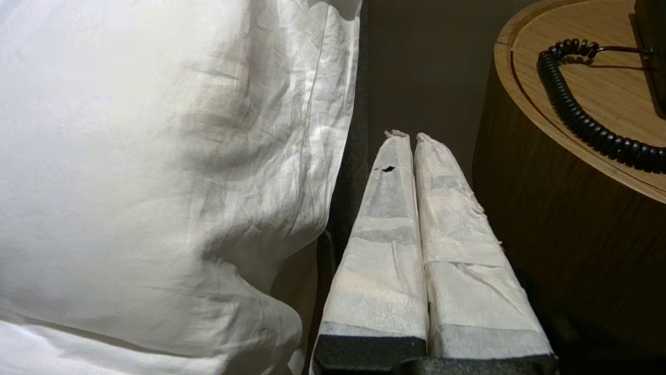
[request] Is the spot at (469, 57) nearer to the camera than the spot at (245, 49), or the other way round?
[reply] The spot at (245, 49).
